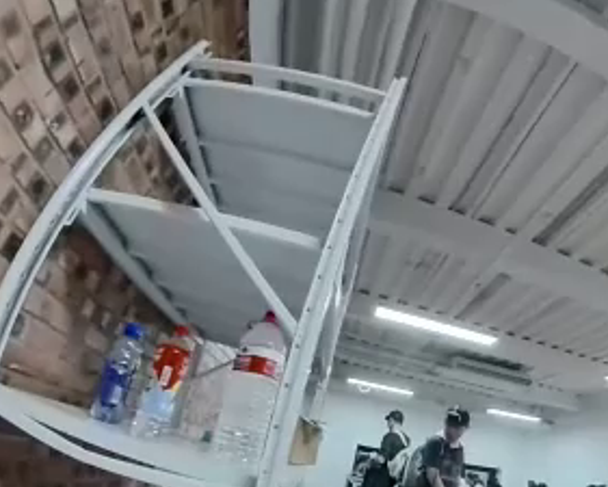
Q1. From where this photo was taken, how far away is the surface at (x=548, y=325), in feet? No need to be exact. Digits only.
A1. 10

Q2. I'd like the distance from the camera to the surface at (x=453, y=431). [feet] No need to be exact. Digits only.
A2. 6

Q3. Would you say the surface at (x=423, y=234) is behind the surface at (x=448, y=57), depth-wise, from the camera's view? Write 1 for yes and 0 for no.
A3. 1

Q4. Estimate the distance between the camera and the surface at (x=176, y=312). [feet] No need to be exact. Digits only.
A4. 4

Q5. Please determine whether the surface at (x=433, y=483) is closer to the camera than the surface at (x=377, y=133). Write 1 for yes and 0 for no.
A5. 0

